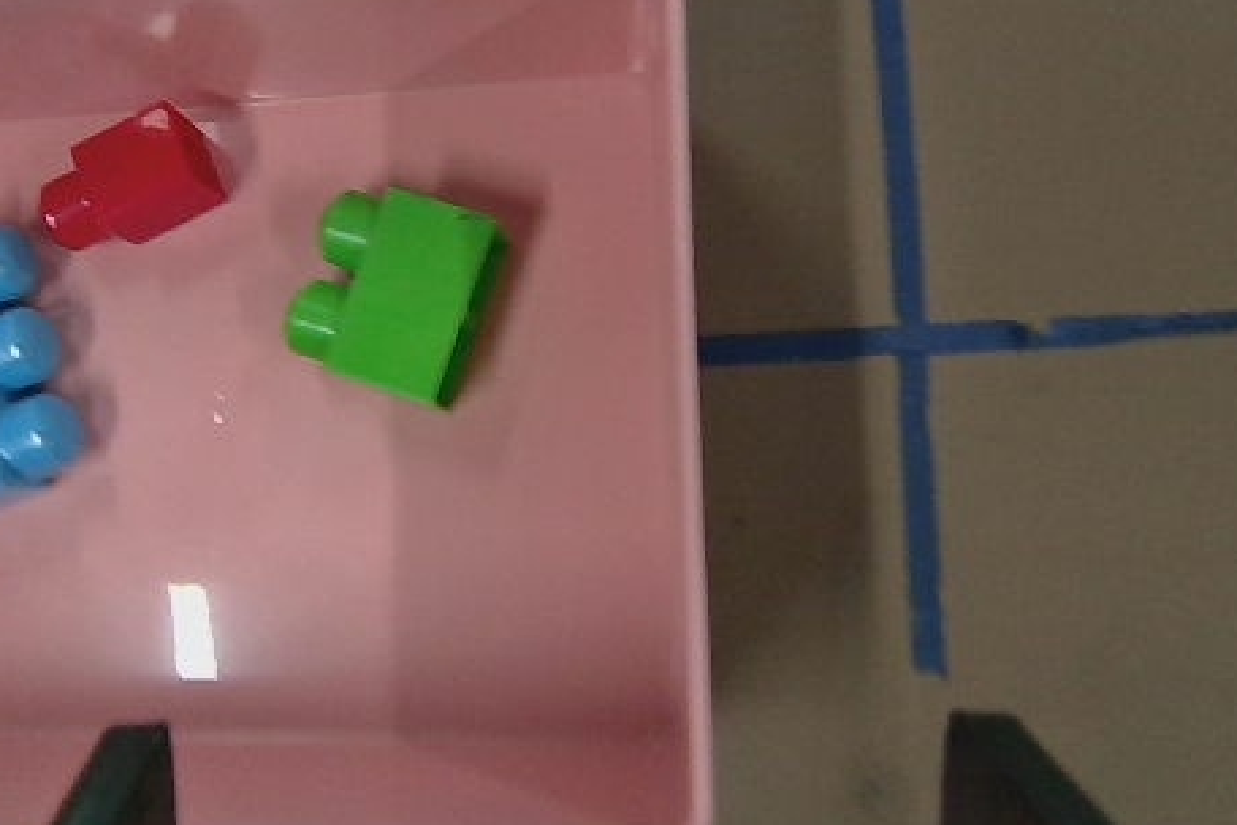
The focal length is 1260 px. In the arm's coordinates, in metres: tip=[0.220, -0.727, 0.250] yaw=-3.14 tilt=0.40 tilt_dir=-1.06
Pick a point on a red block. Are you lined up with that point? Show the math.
Red block: pixel (142, 180)
Spot straight below the gripper: (665, 652)
Offset right in the picture ≈ -0.163 m
Offset up in the picture ≈ 0.157 m
Picture right, in the arm's axes = (cos(yaw), sin(yaw)) = (cos(-3.14), sin(-3.14)) = (-1.000, -0.002)
Picture up, in the arm's axes = (-sin(yaw), cos(yaw)) = (0.002, -1.000)
Move = offset right × picture right + offset up × picture up = -0.163 × (-1.000, -0.002) + 0.157 × (0.002, -1.000) = (0.163, -0.157) m
Target = tip + move = (0.220, -0.727) + (0.163, -0.157) = (0.383, -0.884) m
Length of the move = √(0.163² + (-0.157)²) = 0.226 m
Lined up (within 0.02 m)? 0.226 ≥ 0.02, so no
